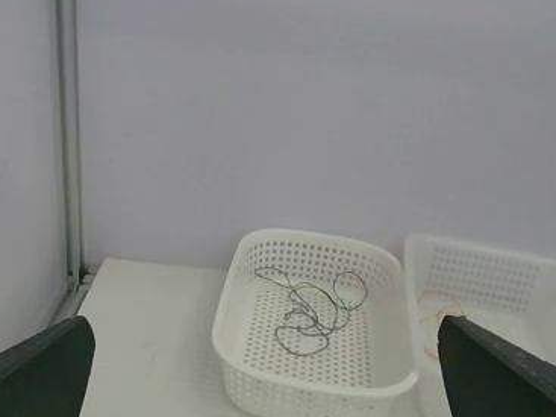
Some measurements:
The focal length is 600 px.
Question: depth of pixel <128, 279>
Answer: 90.5 centimeters

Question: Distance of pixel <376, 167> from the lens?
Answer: 89.0 centimeters

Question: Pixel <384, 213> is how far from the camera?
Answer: 92.3 centimeters

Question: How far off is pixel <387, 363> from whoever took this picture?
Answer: 74.7 centimeters

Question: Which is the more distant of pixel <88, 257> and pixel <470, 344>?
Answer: pixel <88, 257>

